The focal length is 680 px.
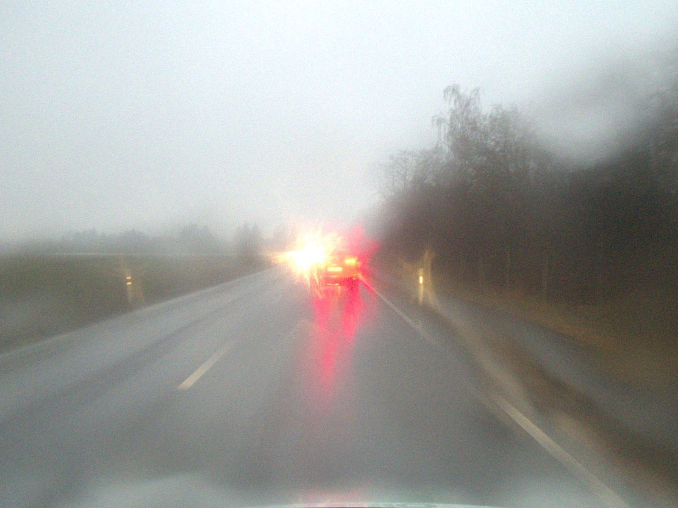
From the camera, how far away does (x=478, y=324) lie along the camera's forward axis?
13.9 m

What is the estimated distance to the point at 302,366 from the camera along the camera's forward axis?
897 centimetres

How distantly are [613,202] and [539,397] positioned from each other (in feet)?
38.8

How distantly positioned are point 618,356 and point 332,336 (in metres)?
12.6

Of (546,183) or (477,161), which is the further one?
(477,161)

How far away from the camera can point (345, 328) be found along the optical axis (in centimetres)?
2376

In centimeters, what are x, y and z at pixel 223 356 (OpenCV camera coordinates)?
(-168, 141, 991)

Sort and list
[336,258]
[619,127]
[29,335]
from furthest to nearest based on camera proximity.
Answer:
[336,258] > [619,127] > [29,335]

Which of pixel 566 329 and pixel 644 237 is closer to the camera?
pixel 566 329

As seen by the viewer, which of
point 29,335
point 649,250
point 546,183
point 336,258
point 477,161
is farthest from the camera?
point 477,161

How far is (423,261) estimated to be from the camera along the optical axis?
20.5m

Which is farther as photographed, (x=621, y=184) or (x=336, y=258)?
(x=336, y=258)

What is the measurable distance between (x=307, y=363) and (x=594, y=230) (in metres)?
13.3

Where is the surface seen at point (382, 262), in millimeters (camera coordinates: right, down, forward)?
(1514, 279, 23815)

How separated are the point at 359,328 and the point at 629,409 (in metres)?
16.5

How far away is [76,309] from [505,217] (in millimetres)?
18399

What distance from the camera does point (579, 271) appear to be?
22509 millimetres

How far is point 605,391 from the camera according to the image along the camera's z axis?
337 inches

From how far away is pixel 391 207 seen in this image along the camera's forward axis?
197 ft

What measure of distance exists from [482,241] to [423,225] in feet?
54.0

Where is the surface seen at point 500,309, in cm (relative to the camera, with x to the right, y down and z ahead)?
(503, 164, 2127)

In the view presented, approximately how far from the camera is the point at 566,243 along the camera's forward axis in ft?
68.6

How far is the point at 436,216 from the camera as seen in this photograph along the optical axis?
52060 millimetres
